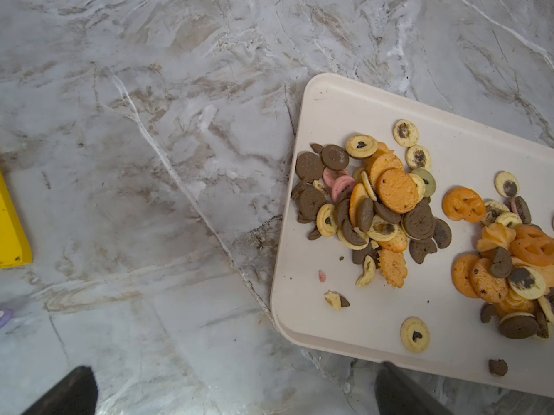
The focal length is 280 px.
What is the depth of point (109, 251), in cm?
24.4
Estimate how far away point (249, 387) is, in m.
0.244
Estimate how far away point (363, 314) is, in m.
0.272
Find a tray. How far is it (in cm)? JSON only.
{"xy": [345, 107], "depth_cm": 31.3}
